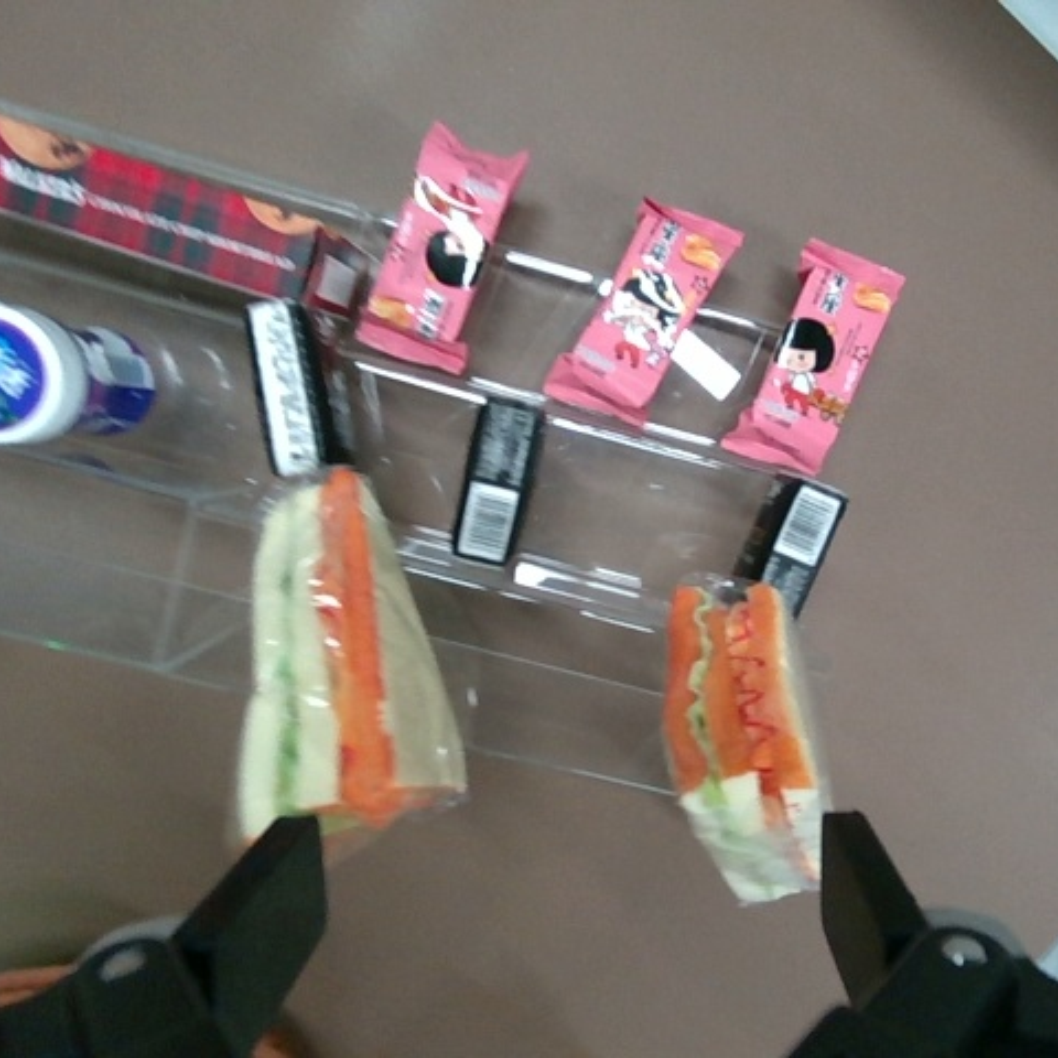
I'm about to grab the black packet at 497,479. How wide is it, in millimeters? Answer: 30 mm.
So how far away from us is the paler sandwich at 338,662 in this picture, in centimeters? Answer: 30.0 cm.
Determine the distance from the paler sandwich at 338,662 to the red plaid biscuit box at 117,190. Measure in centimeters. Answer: 24.8 cm.
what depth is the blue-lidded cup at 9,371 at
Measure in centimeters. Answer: 32.7 cm.
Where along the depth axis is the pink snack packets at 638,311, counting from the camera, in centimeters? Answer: 44.3 cm.
